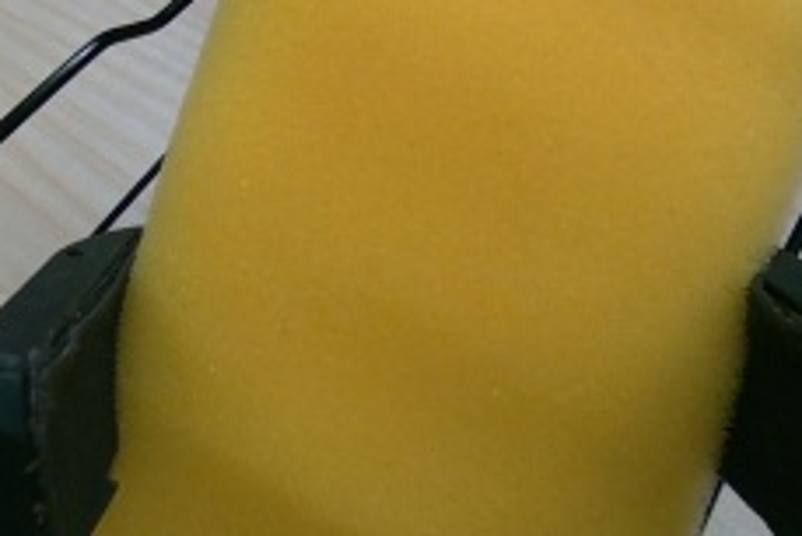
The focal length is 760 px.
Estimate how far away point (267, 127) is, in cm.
8.1
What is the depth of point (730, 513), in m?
0.179
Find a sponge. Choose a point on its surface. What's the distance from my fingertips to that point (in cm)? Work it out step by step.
Where the fingertips would meet: at (402, 271), depth ≈ 11.2 cm
Sponge: at (499, 113), depth ≈ 8.0 cm
Ahead = object depth − fingertip depth = 8.0 − 11.2 = -3.2 cm
Right of the fingertips ≈ 0.8 cm
Down from the fingertips ≈ -1.8 cm
Total distance = √(ahead² + right² + down²) = √((-3.2)² + 0.8² + (-1.8)²) = 3.8 cm
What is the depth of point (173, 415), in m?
0.084
